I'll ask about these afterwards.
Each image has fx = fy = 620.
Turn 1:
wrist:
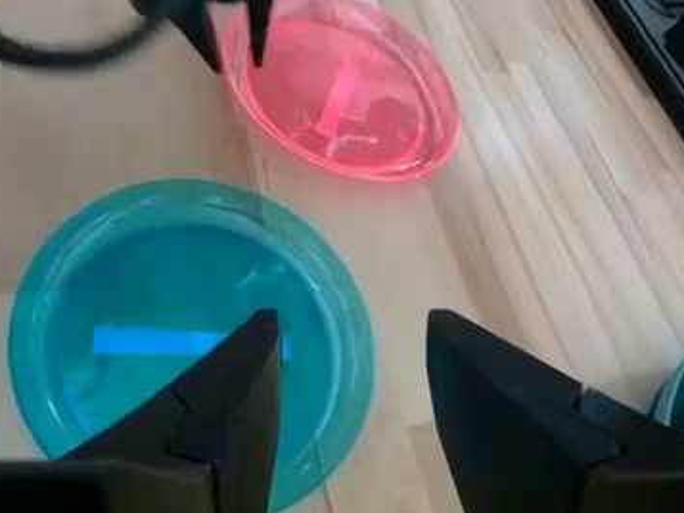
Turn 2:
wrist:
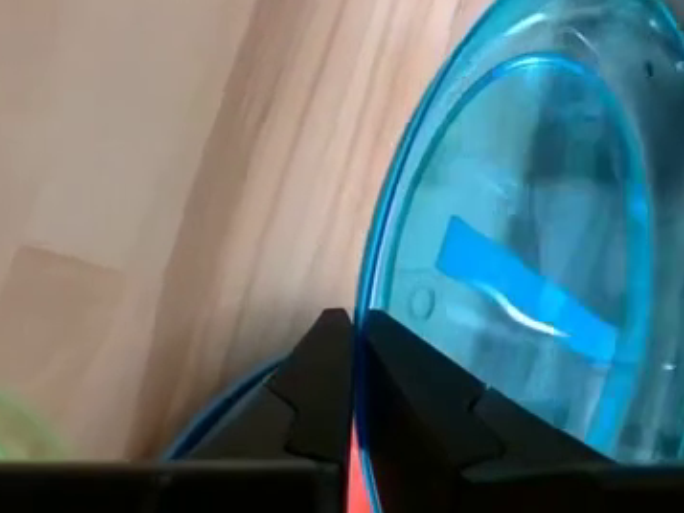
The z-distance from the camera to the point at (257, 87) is 30 centimetres.
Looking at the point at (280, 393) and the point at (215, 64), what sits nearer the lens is the point at (280, 393).
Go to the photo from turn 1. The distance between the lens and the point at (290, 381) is 28 centimetres.
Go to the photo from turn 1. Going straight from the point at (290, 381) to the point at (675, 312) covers 27 centimetres.
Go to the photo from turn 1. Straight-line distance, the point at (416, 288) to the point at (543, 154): 17 centimetres.
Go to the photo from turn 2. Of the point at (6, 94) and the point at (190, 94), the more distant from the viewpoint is the point at (190, 94).
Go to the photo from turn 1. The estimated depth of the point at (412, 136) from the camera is 39 centimetres.
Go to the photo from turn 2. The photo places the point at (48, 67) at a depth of 23 centimetres.
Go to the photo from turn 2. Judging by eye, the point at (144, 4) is 25 centimetres from the camera.
